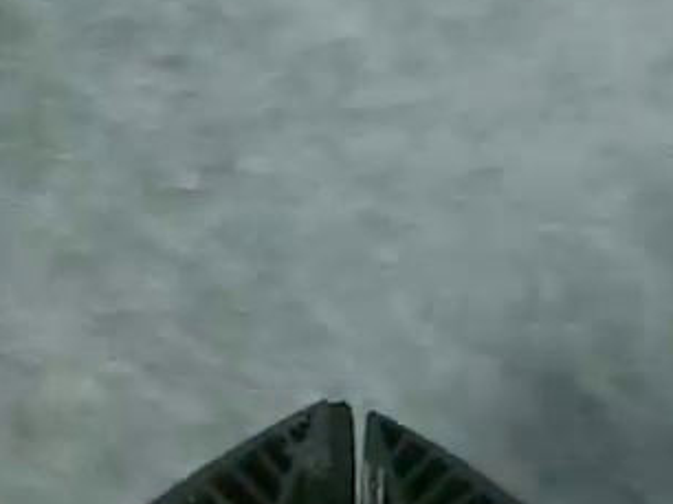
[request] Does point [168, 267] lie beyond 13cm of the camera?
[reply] Yes
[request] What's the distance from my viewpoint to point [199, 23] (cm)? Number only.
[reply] 23.9
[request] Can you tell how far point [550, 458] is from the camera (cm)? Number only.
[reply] 23.4
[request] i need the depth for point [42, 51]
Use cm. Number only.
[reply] 23.2
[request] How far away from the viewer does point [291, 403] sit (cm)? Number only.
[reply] 22.6
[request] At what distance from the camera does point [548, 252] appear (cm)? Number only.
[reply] 24.4
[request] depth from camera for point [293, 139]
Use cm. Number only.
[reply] 23.8
